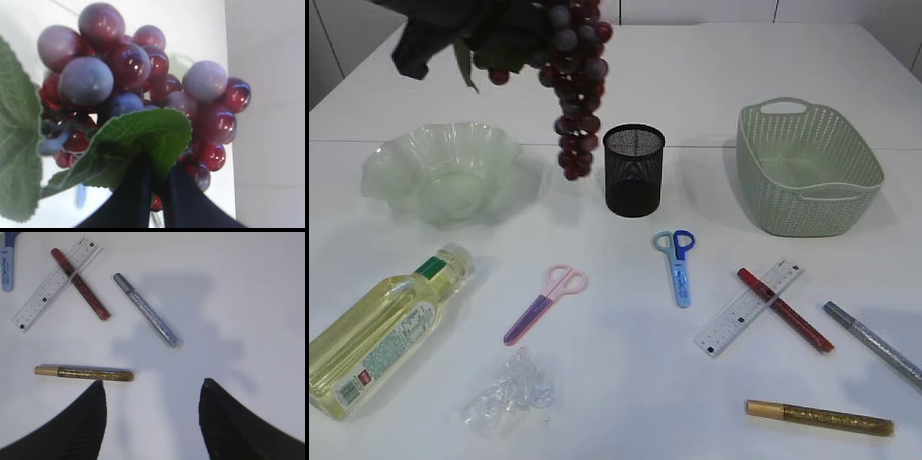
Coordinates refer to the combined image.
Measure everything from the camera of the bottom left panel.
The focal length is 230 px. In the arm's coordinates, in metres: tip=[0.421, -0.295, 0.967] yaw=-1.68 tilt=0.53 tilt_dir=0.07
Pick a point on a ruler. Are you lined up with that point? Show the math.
Ruler: pixel (57, 282)
Going straight down, the gripper lands at: (163, 369)
Error right in the image ~ -0.146 m
Error up in the image ~ 0.123 m
Image right, in the arm's axes = (cos(yaw), sin(yaw)) = (cos(-1.68), sin(-1.68)) = (-0.109, -0.994)
Image up, in the arm's axes = (-sin(yaw), cos(yaw)) = (0.994, -0.109)
Move = error right * image right + error up * image up = -0.146 * (-0.109, -0.994) + 0.123 * (0.994, -0.109) = (0.138, 0.132) m
New position = tip + move = (0.421, -0.295) + (0.138, 0.132) = (0.559, -0.163) m
Length of the move = sqrt(0.138**2 + 0.132**2) = 0.191 m
Lined up (within 0.02 m)? 0.191 >= 0.02, so no
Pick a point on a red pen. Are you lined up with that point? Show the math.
Red pen: pixel (81, 285)
Going straight down, the gripper lands at: (163, 369)
Error right in the image ~ -0.110 m
Error up in the image ~ 0.117 m
Image right, in the arm's axes = (cos(yaw), sin(yaw)) = (cos(-1.68), sin(-1.68)) = (-0.109, -0.994)
Image up, in the arm's axes = (-sin(yaw), cos(yaw)) = (0.994, -0.109)
Move = error right * image right + error up * image up = -0.110 * (-0.109, -0.994) + 0.117 * (0.994, -0.109) = (0.128, 0.097) m
New position = tip + move = (0.421, -0.295) + (0.128, 0.097) = (0.549, -0.198) m
Length of the move = sqrt(0.128**2 + 0.097**2) = 0.161 m
Lined up (within 0.02 m)? 0.161 >= 0.02, so no
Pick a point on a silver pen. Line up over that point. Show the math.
Silver pen: pixel (148, 311)
Going straight down, the gripper lands at: (163, 369)
Error right in the image ~ -0.019 m
Error up in the image ~ 0.077 m
Image right, in the arm's axes = (cos(yaw), sin(yaw)) = (cos(-1.68), sin(-1.68)) = (-0.109, -0.994)
Image up, in the arm's axes = (-sin(yaw), cos(yaw)) = (0.994, -0.109)
Move = error right * image right + error up * image up = -0.019 * (-0.109, -0.994) + 0.077 * (0.994, -0.109) = (0.079, 0.010) m
New position = tip + move = (0.421, -0.295) + (0.079, 0.010) = (0.500, -0.285) m
Length of the move = sqrt(0.079**2 + 0.010**2) = 0.080 m
Already lined up (within 0.02 m)? 0.080 >= 0.02, so no
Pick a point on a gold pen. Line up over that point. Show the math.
Gold pen: pixel (84, 373)
Going straight down, the gripper lands at: (163, 369)
Error right in the image ~ -0.101 m
Error up in the image ~ -0.003 m
Image right, in the arm's axes = (cos(yaw), sin(yaw)) = (cos(-1.68), sin(-1.68)) = (-0.109, -0.994)
Image up, in the arm's axes = (-sin(yaw), cos(yaw)) = (0.994, -0.109)
Move = error right * image right + error up * image up = -0.101 * (-0.109, -0.994) + (-0.003) * (0.994, -0.109) = (0.008, 0.101) m
New position = tip + move = (0.421, -0.295) + (0.008, 0.101) = (0.429, -0.194) m
Length of the move = sqrt(0.008**2 + 0.101**2) = 0.101 m
Already lined up (within 0.02 m)? 0.101 >= 0.02, so no
